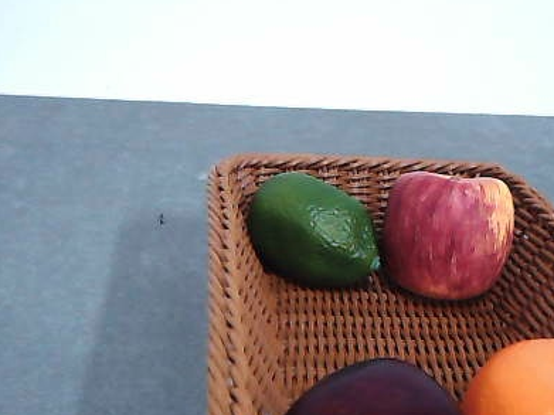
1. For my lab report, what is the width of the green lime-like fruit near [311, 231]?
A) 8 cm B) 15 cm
A) 8 cm
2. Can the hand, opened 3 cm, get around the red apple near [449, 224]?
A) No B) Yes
A) No
